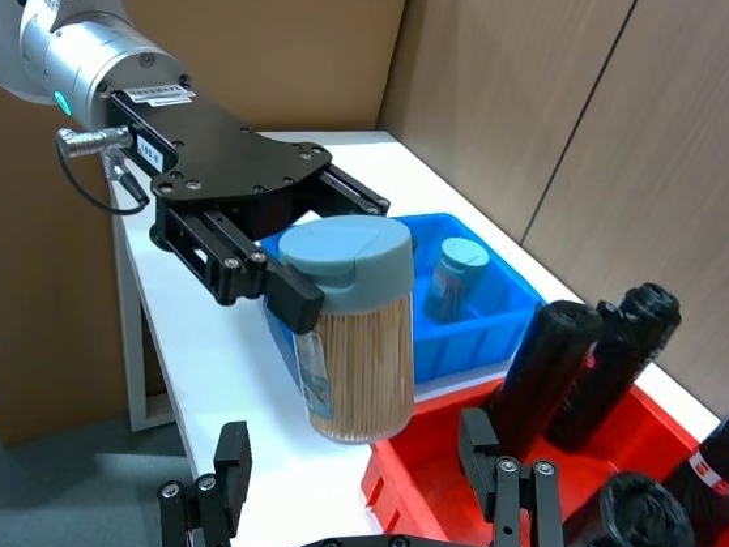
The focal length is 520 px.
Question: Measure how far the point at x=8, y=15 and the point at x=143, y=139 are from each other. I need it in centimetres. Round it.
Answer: 13 cm.

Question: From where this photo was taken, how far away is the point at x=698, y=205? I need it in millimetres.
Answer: 526 mm.

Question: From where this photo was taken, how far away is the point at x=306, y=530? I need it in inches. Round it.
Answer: 14 in.

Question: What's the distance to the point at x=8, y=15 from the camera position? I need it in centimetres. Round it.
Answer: 27 cm.

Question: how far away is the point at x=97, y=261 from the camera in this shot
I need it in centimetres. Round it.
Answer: 84 cm.

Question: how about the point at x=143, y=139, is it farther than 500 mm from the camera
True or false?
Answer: False.

